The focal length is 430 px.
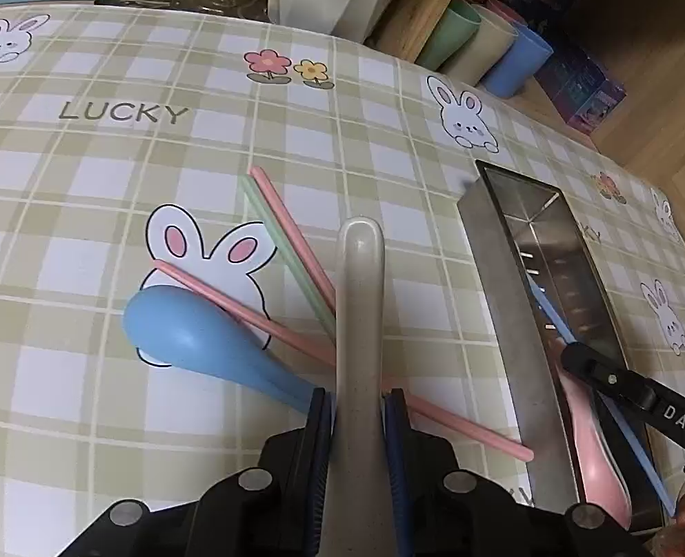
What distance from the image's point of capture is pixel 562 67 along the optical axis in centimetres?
60.6

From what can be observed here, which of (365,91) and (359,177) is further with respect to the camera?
(365,91)

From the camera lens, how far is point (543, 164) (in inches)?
16.73

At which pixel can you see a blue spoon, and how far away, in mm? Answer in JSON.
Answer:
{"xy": [201, 336], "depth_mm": 175}

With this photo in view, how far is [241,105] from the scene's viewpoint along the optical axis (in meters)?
0.289

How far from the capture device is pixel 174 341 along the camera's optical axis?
0.172 meters

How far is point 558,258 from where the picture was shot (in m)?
0.311

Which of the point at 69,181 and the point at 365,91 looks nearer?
the point at 69,181

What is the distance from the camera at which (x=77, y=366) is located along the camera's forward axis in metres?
0.161

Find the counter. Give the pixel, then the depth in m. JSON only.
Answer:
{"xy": [14, 177], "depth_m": 0.192}

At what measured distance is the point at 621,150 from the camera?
559 millimetres

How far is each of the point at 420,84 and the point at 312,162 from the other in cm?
18.3

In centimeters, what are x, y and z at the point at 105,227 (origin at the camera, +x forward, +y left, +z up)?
(20.1, 12.7, 2.8)

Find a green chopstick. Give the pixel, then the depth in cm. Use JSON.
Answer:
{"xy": [283, 253], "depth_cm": 23.3}

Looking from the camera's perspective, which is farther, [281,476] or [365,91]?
[365,91]

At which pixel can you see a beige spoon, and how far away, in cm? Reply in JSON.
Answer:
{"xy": [357, 384], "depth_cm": 12.8}

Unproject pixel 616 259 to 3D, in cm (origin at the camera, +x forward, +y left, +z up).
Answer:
(38.4, -29.0, 2.2)

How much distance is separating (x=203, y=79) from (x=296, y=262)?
0.177 m

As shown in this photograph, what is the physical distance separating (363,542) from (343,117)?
30.0cm

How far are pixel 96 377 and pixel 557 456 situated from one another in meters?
0.233

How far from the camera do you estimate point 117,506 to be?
0.066 meters
